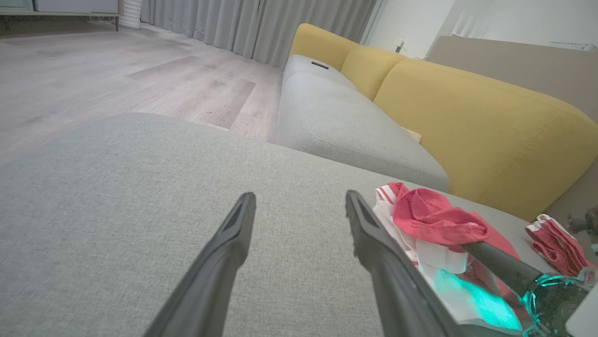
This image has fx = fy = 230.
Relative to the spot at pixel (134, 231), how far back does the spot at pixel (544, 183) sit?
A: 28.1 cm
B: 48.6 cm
B
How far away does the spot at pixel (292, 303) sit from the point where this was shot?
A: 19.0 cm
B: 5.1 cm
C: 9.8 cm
A
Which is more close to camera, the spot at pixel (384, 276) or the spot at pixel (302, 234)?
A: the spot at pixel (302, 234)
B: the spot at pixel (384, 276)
B
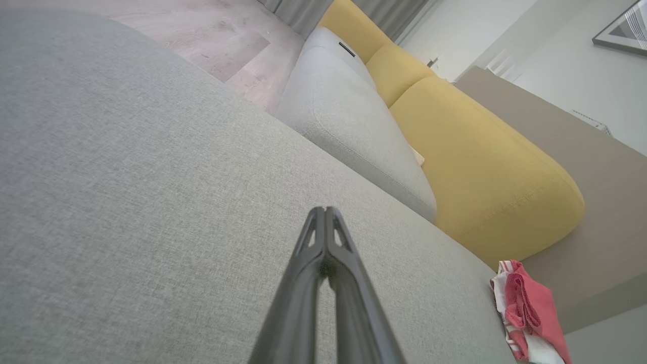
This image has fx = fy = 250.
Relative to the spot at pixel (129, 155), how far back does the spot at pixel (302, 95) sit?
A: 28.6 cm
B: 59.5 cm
B
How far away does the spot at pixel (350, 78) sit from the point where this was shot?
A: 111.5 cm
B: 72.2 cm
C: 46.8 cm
A
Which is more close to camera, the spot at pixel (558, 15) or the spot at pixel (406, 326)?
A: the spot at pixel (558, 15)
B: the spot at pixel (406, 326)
B
